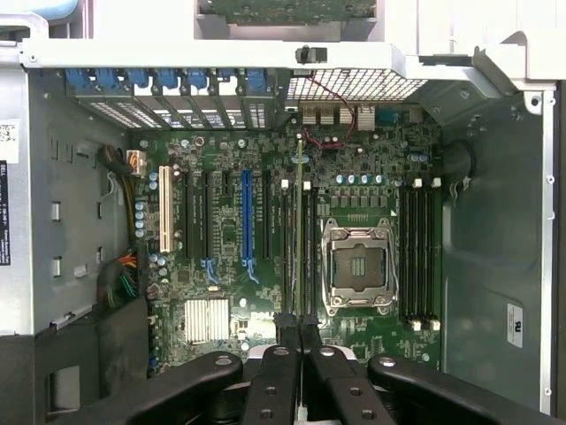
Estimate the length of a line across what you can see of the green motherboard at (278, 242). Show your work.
True size: about 30.6 cm
Endpoints: (147, 246), (440, 238)
Size in pixels = sqrt((440 - 147)^2 + (246 - 238)^2) = 293 px
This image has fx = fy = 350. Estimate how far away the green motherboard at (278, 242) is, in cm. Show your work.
Distance = focal length * true size / size in pixels = 350 * 30.6 / 293 = 36.6 cm
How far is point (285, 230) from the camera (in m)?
0.362
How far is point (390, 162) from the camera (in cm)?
36.7
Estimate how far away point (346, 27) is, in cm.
35.7
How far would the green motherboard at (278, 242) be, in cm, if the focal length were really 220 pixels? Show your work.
Distance = focal length * true size / size in pixels = 220 * 30.6 / 293 = 23.0 cm
